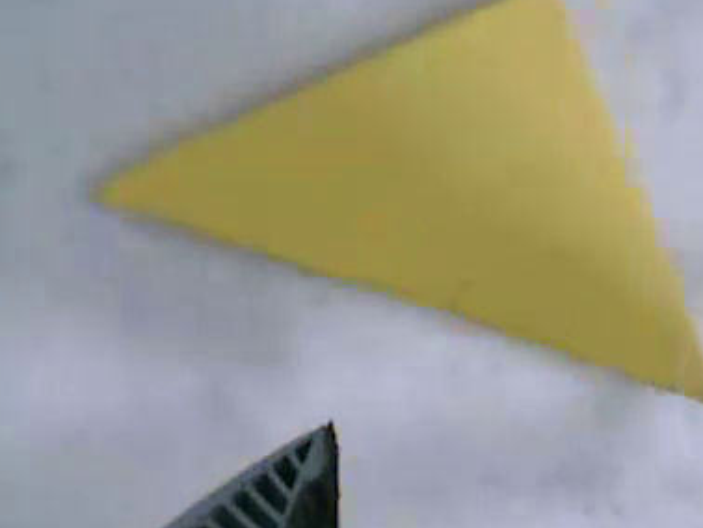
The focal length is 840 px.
In camera coordinates, the point at 521,56 has a depth of 114 millimeters.
The range from the camera to the point at 140,220 is 122 millimeters.
The point at 242,231 is at a depth of 122 millimeters.
The camera's distance to the point at 672,151 comes out to 118 millimeters.
